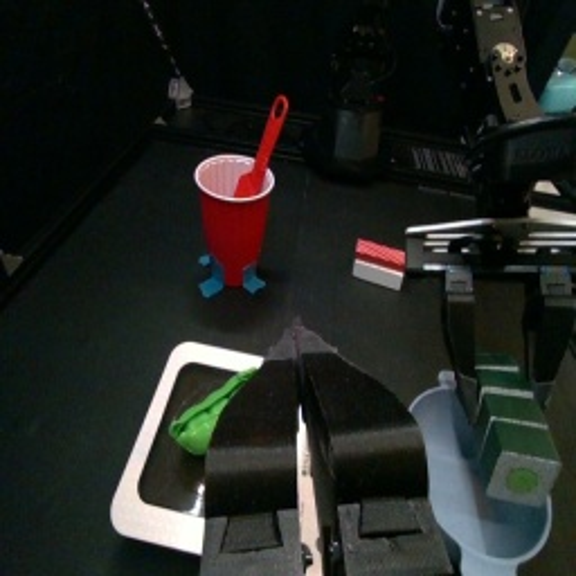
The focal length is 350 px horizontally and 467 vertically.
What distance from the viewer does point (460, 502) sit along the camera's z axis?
0.313 metres

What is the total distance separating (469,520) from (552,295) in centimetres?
15.8

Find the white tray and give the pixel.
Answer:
(160,462)

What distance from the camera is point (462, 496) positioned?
31.6cm

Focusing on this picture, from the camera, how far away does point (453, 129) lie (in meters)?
0.902

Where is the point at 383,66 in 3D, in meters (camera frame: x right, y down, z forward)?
(0.176, -0.314, 0.653)

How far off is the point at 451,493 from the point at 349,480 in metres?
0.303

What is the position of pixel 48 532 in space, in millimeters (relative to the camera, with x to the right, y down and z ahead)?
(-202, 152, 293)

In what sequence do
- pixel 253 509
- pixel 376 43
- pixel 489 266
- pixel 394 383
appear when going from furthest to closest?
pixel 376 43 → pixel 394 383 → pixel 489 266 → pixel 253 509

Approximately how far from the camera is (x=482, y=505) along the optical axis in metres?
0.310

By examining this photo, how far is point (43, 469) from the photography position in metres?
0.324

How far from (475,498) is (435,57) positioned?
30.73 inches

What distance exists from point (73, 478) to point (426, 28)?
920 millimetres

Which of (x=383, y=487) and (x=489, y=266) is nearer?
(x=383, y=487)

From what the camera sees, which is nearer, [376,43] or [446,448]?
[446,448]

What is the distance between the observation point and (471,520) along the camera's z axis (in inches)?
11.93

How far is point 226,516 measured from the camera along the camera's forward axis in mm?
69

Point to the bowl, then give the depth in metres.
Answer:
[451, 428], 0.345 metres

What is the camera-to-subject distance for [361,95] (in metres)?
0.654
